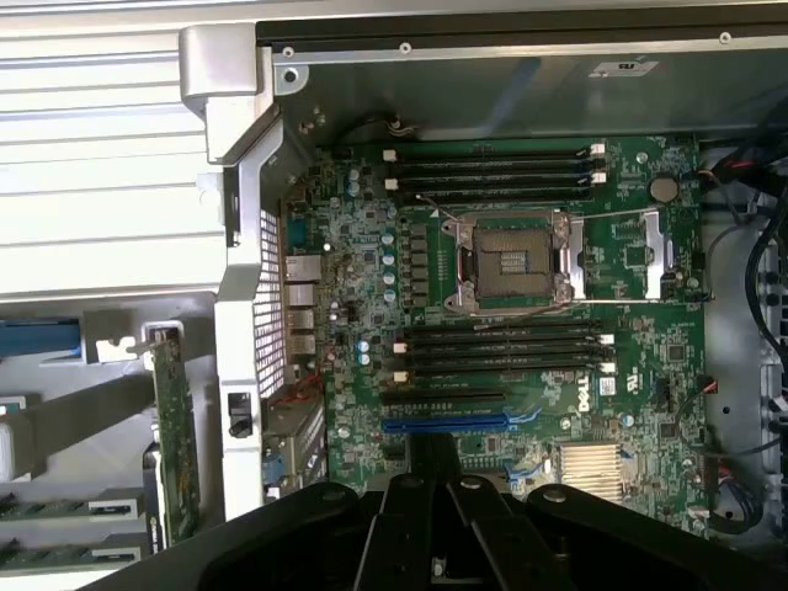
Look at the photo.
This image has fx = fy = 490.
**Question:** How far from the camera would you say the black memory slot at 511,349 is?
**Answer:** Looks like 35.5 cm.

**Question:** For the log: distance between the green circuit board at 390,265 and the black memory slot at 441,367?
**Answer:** Estimated: 8.3 cm.

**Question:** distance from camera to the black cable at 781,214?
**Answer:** 33.2 cm from the camera.

